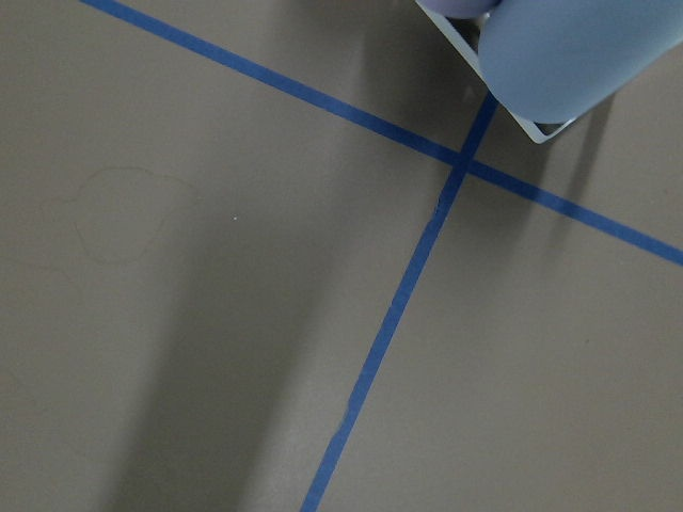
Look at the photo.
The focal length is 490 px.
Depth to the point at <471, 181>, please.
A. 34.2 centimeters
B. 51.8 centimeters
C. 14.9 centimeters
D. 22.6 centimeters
A.
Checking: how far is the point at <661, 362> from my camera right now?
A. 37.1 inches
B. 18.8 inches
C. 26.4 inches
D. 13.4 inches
D.
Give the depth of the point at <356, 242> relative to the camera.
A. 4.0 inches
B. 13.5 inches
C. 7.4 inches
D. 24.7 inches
B.
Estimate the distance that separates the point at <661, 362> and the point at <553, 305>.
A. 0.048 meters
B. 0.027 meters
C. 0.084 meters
C.
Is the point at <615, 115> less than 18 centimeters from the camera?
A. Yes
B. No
B.
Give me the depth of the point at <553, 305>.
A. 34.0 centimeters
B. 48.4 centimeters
A.
